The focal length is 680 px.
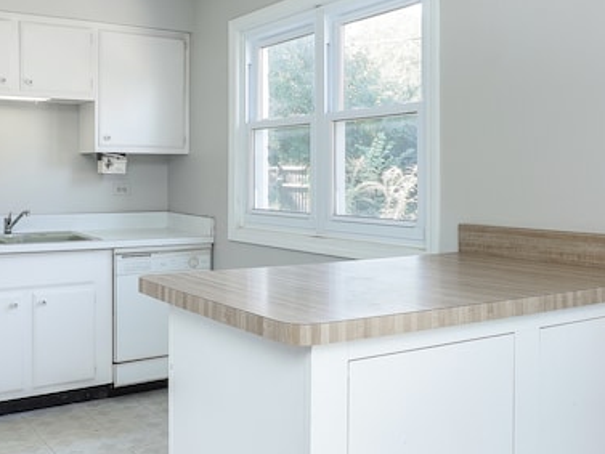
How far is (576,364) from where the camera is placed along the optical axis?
1.76 m

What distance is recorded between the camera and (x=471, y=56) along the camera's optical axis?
250 centimetres

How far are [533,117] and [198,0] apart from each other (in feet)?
8.90

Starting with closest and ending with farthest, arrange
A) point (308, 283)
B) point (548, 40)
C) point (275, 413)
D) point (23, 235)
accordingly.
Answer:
point (275, 413) < point (308, 283) < point (548, 40) < point (23, 235)

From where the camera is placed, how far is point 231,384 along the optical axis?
1528 millimetres

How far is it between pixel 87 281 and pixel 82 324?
0.25 meters

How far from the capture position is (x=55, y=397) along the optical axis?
3.75 meters

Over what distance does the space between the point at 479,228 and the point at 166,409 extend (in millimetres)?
2116

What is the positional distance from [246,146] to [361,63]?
1.03 m

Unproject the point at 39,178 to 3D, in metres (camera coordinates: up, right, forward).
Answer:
(0.30, -1.65, 4.13)

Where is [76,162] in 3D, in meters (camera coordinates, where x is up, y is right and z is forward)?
(0.41, -1.46, 4.26)

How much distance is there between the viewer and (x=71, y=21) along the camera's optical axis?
3.91 m

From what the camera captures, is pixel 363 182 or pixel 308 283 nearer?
pixel 308 283

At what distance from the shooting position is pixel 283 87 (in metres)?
3.68

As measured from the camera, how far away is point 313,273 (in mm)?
1950

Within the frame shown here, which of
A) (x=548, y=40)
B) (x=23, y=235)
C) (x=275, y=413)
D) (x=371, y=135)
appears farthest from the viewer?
(x=23, y=235)

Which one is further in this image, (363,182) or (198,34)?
(198,34)

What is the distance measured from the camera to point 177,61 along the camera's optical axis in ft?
14.2

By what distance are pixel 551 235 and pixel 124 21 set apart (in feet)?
9.74

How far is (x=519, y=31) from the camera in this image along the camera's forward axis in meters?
2.34

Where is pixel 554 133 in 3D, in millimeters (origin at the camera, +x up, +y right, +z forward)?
(302, 809, 2238)

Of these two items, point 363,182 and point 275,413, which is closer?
point 275,413

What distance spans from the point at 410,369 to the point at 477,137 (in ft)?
4.26
